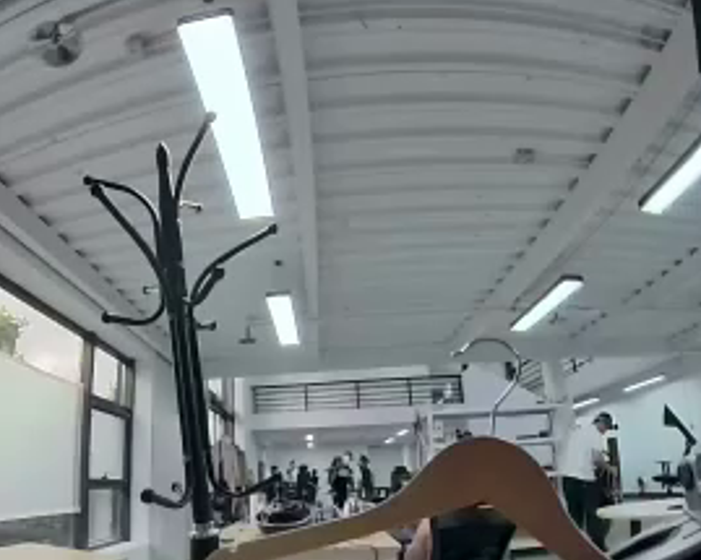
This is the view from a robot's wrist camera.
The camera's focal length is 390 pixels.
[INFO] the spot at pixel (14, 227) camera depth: 207 cm
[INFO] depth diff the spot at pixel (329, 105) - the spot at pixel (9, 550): 124 cm
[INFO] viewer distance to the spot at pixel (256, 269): 354 cm
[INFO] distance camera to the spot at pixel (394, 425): 447 cm
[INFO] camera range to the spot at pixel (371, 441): 433 cm
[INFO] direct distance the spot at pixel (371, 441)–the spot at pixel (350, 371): 86 cm
